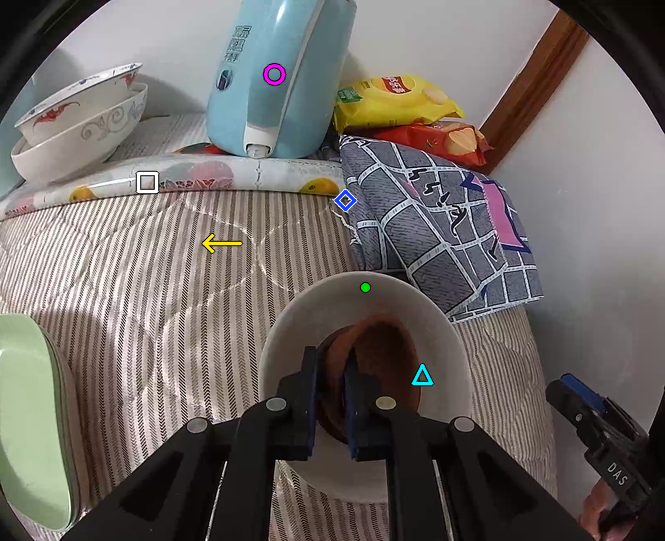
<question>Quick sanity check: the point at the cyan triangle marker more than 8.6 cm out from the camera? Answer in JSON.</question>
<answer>{"result": true}</answer>
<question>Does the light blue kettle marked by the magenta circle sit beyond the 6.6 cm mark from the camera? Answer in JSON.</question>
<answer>{"result": true}</answer>
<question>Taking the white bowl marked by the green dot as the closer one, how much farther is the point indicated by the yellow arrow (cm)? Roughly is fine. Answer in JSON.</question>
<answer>{"result_cm": 4}</answer>
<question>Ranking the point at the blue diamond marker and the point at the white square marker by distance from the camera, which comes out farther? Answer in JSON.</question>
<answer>{"result": "point at the blue diamond marker"}</answer>
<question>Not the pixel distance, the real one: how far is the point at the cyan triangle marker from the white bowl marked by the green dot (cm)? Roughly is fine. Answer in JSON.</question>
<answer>{"result_cm": 7}</answer>
